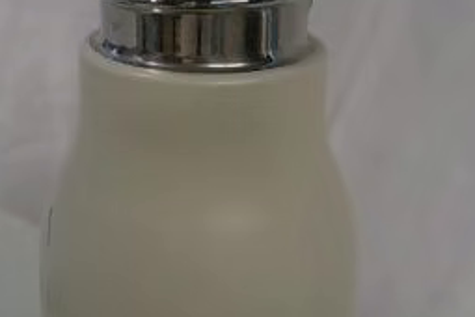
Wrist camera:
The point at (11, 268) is 0.0 in above the work surface.
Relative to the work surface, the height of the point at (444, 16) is 9.2 in.
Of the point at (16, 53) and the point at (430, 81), the point at (16, 53) is lower.
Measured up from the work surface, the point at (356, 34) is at 8.1 in.
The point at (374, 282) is 1.4 in above the work surface.
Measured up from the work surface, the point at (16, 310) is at 0.0 in.
